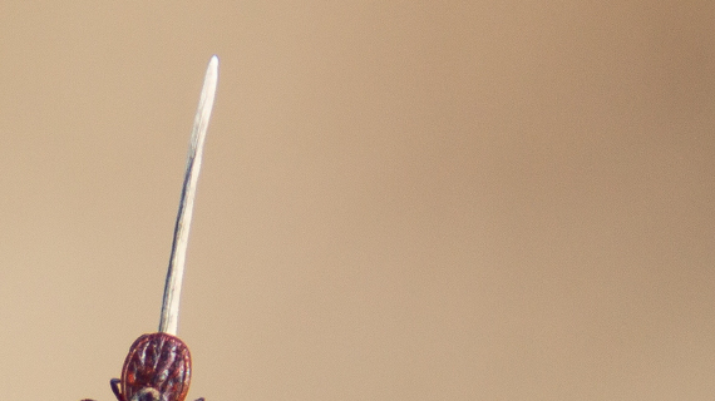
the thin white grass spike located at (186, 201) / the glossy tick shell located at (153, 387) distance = 0.3 in
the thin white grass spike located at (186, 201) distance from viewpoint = 1.8 in
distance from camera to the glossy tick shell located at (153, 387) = 1.8 in
